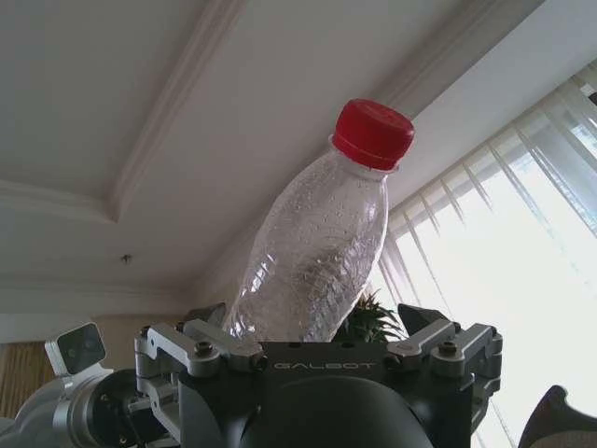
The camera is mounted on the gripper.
Looking at this photo, what's the depth of the point at [445, 273]? Measure in feet.

8 feet

Looking at this photo, what's the depth of the point at [201, 194]? Measure in feet.

8 feet

Looking at this photo, what's the depth of the point at [403, 268]? Measure in feet.

9 feet

Looking at this photo, what's the depth of the point at [478, 238]? Measure in feet.

8 feet

Looking at this photo, what's the depth of the point at [190, 68]? Measure in feet.

6 feet

